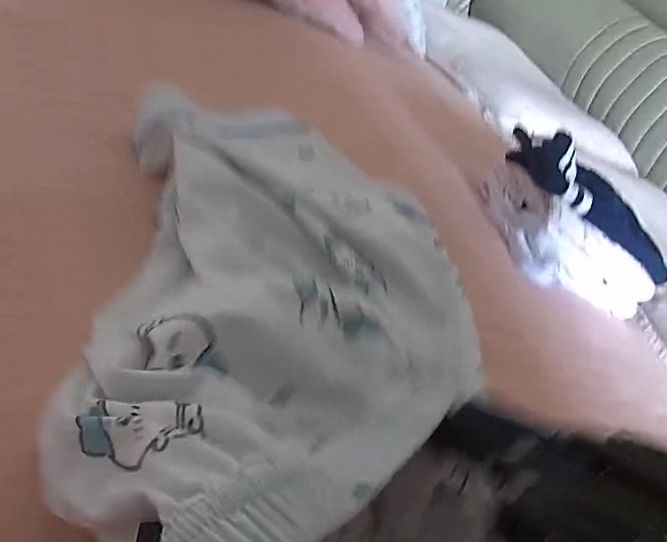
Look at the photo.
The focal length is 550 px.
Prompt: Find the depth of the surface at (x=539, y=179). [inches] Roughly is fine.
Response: Approx. 19 inches.

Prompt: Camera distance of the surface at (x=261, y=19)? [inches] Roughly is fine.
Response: Approx. 26 inches.

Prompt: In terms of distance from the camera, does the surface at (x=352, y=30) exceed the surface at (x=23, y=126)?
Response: Yes.

